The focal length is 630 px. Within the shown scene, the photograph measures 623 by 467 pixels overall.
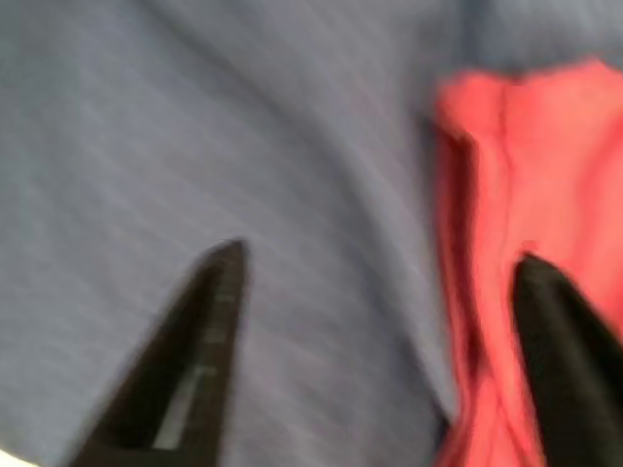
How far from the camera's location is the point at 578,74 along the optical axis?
0.183m

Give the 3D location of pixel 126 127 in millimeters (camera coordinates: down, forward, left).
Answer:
(-28, 171, 49)

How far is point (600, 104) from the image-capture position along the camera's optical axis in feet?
0.619

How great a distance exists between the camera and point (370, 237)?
18.9cm

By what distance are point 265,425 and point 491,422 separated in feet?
0.234

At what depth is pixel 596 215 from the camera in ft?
0.662

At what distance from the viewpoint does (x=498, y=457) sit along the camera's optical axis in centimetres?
19.5

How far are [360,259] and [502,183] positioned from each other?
0.047 m

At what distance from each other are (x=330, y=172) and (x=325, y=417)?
7.9 centimetres

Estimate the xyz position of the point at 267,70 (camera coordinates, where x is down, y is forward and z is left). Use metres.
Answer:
(-0.041, 0.166, 0.011)

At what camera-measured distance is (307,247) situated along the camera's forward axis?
7.34 inches

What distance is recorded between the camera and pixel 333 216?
0.185 metres

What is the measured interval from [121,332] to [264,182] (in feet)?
0.207

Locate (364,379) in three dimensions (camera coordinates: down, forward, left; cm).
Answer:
(4.8, 20.1, -1.7)

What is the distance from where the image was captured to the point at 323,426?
7.87 inches

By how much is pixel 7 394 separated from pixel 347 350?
108 millimetres

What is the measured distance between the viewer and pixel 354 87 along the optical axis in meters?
0.174

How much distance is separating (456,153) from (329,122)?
41 millimetres
